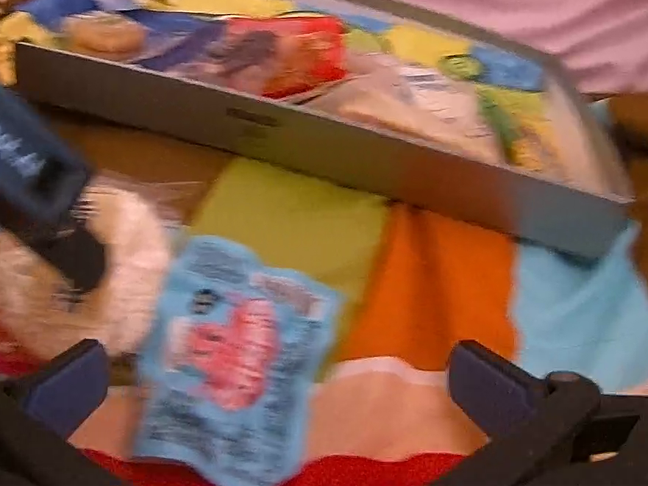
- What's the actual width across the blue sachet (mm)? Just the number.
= 59
